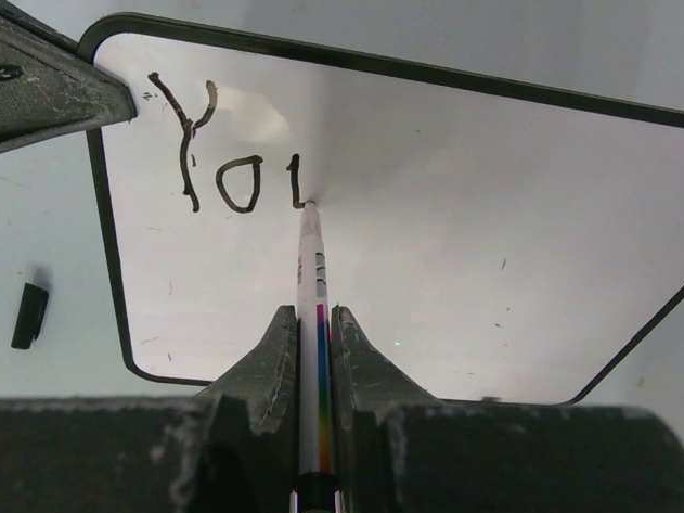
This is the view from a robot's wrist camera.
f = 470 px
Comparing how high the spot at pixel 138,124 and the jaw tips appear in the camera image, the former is higher.
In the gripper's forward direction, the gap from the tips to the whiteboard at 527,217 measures 6.6 cm.
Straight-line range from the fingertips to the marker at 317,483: 6.9 cm.
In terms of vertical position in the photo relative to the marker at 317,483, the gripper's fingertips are further up.
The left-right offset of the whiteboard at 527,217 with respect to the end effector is 9.4 cm right.
